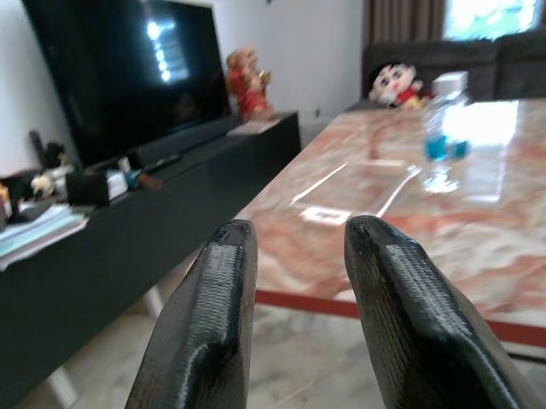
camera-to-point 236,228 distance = 3.3 in
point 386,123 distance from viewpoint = 34.4 in
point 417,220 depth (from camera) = 15.2 in
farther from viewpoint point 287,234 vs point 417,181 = Point 417,181
